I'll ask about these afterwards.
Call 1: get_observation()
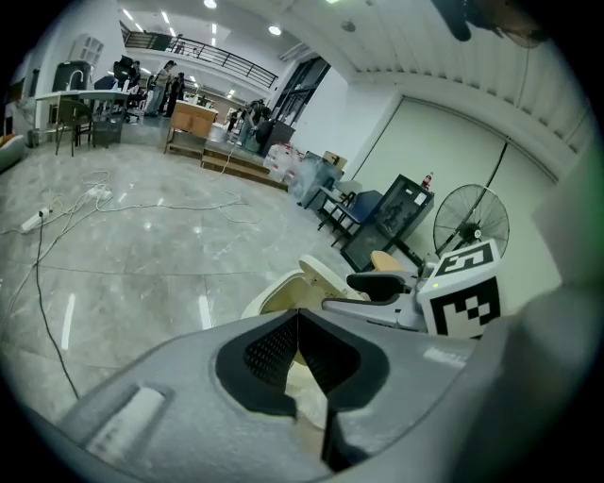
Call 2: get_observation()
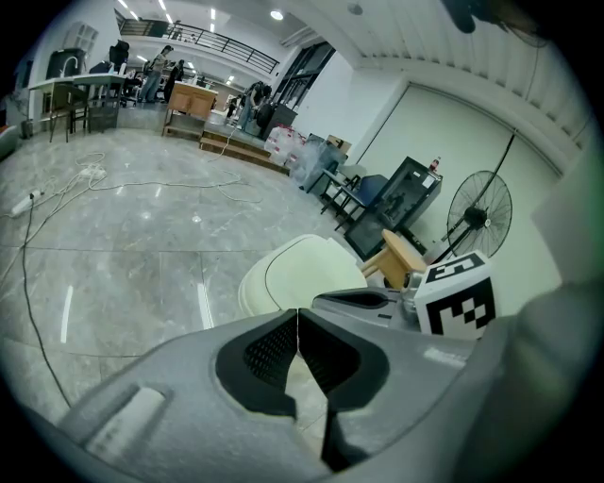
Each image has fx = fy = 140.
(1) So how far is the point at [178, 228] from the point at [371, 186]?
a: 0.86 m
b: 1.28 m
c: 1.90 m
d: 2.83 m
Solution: c: 1.90 m
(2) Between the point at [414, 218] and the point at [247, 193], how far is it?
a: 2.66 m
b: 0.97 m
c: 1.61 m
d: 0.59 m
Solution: c: 1.61 m
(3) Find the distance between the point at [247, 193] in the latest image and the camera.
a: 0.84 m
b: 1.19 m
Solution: b: 1.19 m
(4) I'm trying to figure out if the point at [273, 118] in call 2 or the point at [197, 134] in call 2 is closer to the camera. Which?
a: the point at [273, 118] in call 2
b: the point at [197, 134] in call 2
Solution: b: the point at [197, 134] in call 2
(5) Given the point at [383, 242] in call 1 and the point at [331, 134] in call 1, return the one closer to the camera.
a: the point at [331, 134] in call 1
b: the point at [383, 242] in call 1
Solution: b: the point at [383, 242] in call 1
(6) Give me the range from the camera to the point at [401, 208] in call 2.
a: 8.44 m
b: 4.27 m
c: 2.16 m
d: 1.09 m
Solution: d: 1.09 m
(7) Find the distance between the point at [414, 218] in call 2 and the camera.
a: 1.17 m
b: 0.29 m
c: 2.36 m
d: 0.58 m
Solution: a: 1.17 m
